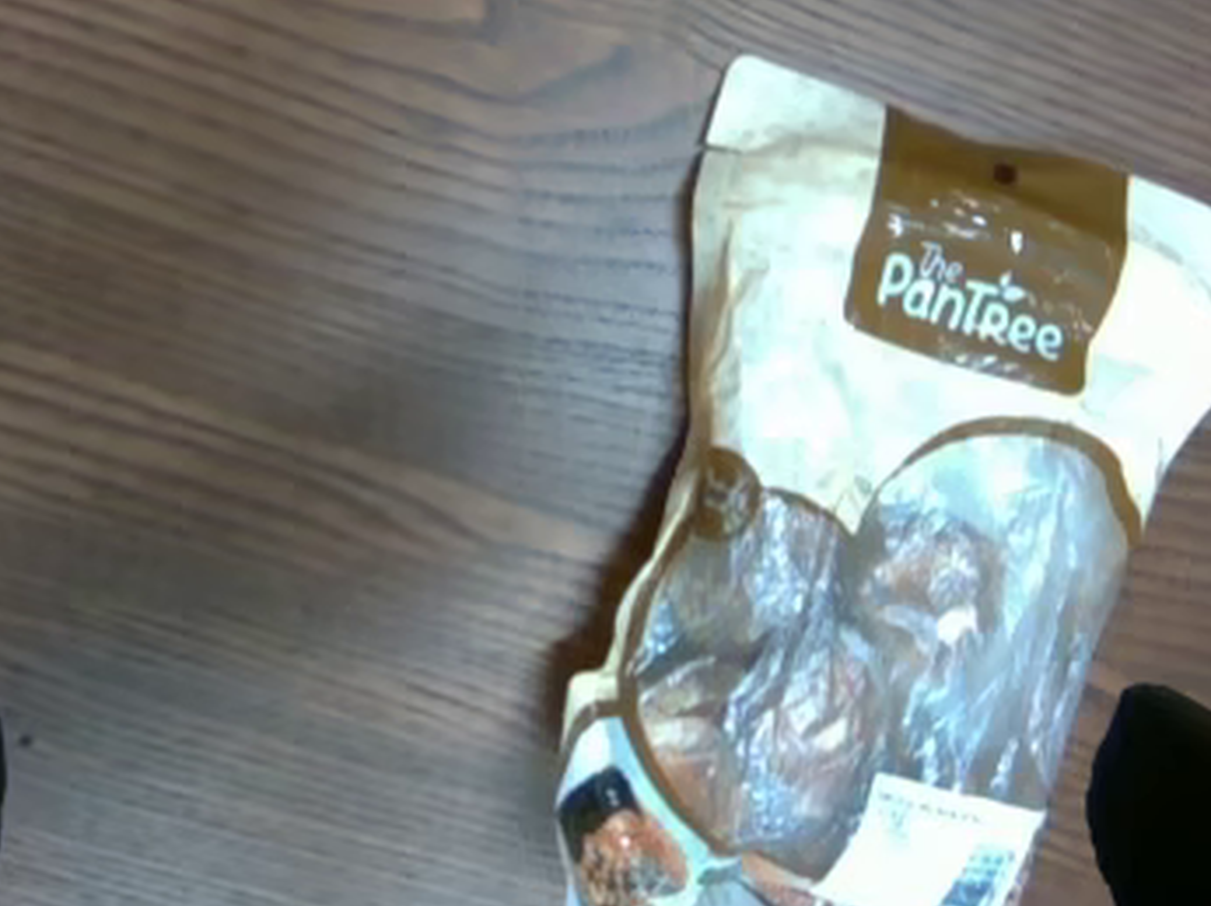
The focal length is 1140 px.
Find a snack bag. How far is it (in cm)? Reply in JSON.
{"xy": [974, 302], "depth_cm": 28.8}
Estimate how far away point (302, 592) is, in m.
0.297
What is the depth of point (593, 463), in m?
0.303
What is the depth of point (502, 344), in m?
0.299
